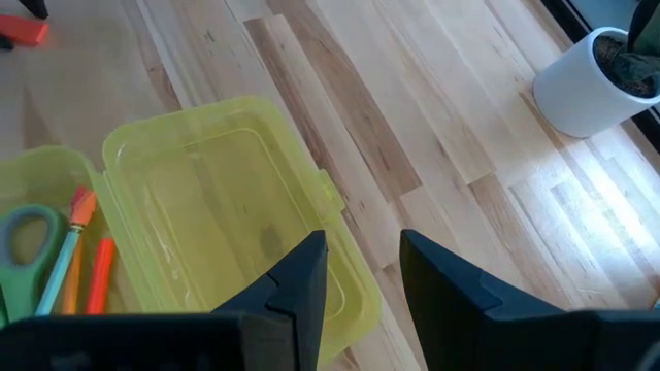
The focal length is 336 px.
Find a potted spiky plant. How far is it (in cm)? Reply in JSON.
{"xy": [592, 83], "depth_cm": 33.9}
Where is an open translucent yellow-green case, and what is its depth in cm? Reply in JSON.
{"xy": [228, 206], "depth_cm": 27.8}
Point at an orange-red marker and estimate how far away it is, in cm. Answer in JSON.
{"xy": [100, 273], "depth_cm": 23.1}
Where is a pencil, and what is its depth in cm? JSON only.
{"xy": [76, 223], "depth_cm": 23.6}
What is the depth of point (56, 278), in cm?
22.0
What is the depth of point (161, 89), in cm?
30.1
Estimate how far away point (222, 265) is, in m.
0.26
